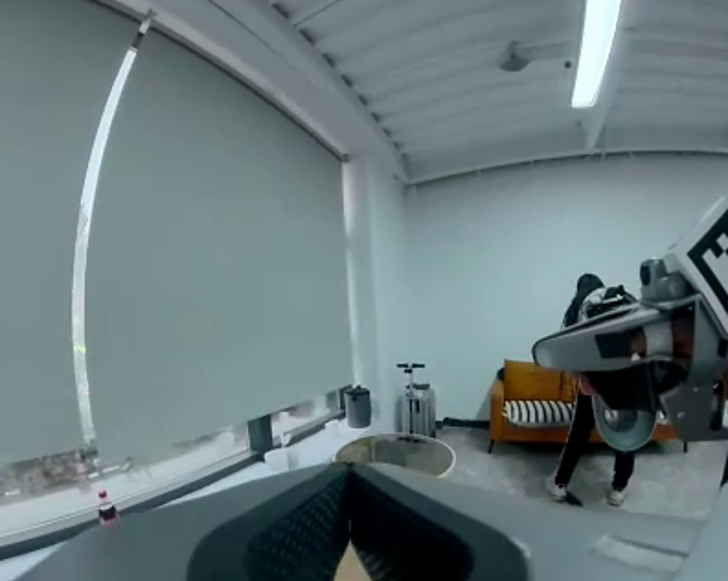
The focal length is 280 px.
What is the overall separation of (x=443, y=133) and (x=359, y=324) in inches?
78.38

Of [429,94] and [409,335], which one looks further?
[409,335]

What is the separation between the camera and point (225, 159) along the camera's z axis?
1273 millimetres

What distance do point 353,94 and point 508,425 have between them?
9.330 ft

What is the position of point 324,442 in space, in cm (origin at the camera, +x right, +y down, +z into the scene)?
(-24.9, 96.1, 158.5)

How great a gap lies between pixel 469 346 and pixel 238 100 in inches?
110.08

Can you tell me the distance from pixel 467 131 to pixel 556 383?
2456 millimetres

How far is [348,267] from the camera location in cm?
225.1

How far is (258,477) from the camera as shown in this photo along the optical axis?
112.2 centimetres

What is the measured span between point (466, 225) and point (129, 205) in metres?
2.84

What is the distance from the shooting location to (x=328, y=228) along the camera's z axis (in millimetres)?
2048

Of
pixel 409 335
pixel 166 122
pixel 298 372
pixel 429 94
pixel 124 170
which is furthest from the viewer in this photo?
pixel 409 335

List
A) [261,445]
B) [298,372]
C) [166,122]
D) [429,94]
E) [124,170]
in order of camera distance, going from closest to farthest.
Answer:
[124,170]
[166,122]
[261,445]
[298,372]
[429,94]

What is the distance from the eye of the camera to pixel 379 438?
1.51 metres

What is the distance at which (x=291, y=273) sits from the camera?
5.339 feet

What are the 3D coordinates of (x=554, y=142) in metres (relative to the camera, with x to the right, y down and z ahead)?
(1.876, -1.520, 2.369)

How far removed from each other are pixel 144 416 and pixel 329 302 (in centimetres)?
135.1

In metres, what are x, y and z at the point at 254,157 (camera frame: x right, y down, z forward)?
(-0.602, -0.765, 1.456)

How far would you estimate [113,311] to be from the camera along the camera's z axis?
2.477 feet

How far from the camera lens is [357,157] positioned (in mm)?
2354

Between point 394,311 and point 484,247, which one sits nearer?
point 394,311

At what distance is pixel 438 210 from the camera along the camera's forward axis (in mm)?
3028

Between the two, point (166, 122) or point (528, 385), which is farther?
point (528, 385)
